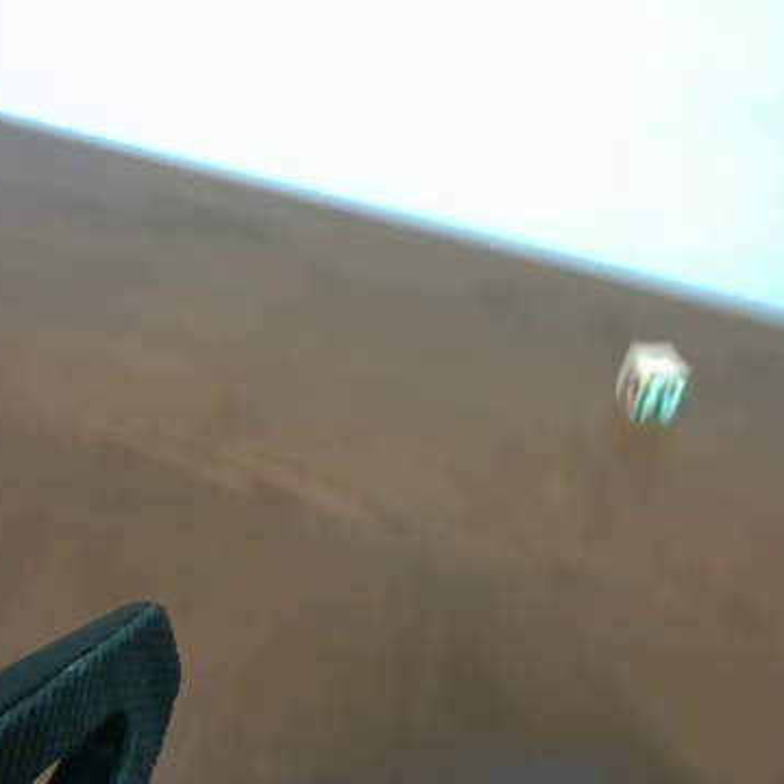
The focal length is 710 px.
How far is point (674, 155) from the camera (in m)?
0.58
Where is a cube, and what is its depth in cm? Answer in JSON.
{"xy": [652, 382], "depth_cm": 41.7}
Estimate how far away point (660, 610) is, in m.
0.31
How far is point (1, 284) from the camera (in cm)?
40.9
